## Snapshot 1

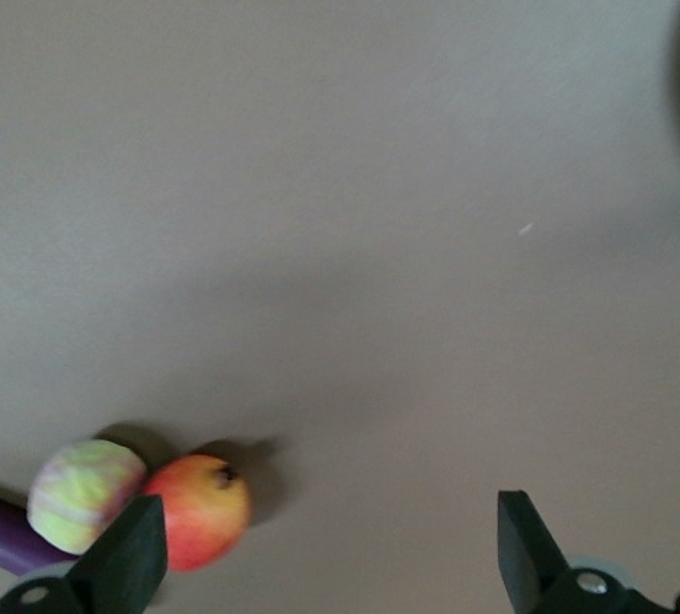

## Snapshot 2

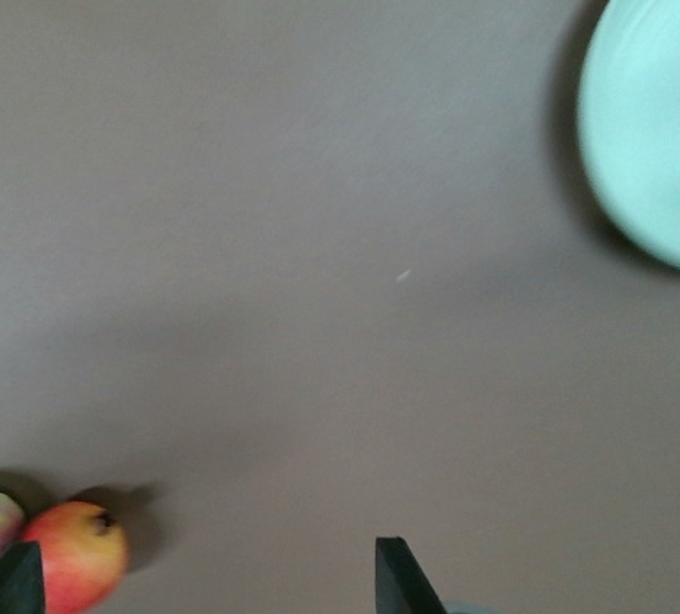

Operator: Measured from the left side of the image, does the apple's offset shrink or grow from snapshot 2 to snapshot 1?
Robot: grow
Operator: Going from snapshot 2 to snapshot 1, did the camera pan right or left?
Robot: left
